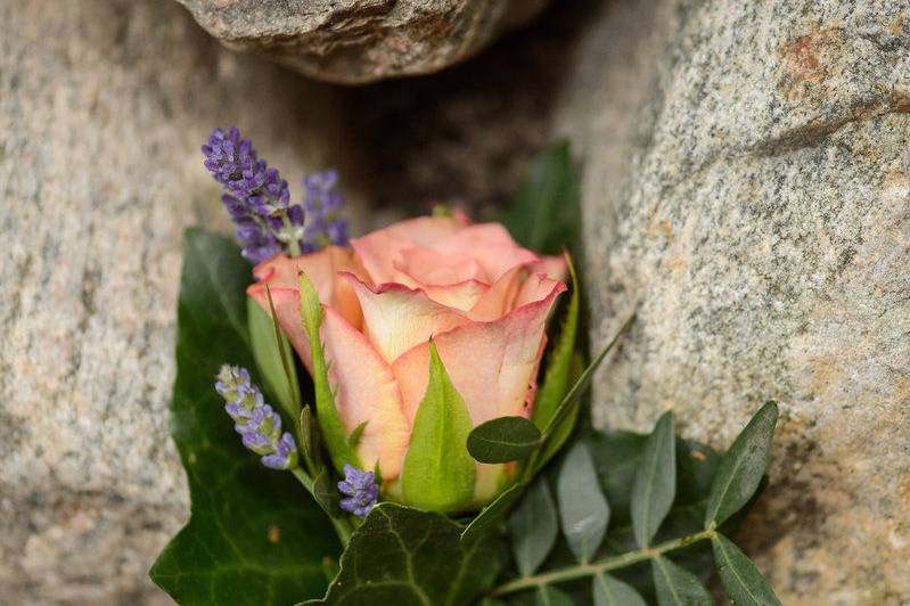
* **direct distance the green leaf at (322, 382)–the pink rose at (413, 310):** 2 cm
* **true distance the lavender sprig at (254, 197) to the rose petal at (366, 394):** 4 cm
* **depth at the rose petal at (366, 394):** 24 cm
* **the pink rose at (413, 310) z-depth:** 24 cm
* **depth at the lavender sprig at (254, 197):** 25 cm
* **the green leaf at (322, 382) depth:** 24 cm
